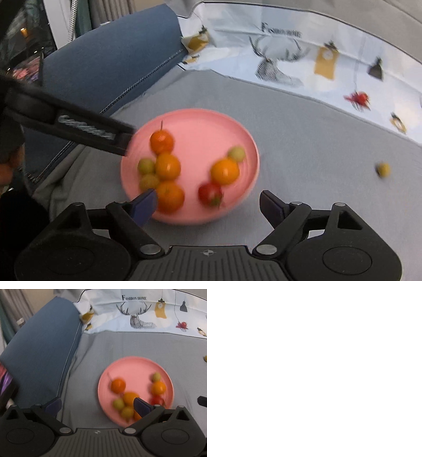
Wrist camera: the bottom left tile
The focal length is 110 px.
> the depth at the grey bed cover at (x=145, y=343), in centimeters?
Roughly 38.4 cm from the viewpoint.
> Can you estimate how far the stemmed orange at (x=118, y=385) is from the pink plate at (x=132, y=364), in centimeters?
approx 9.0 cm
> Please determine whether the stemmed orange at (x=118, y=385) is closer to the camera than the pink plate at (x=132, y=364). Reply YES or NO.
YES
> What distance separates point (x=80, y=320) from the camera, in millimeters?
467 mm or so.
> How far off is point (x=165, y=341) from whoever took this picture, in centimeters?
Estimated at 37.8 cm.
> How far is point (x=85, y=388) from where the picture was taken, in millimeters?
It's 299 mm away.
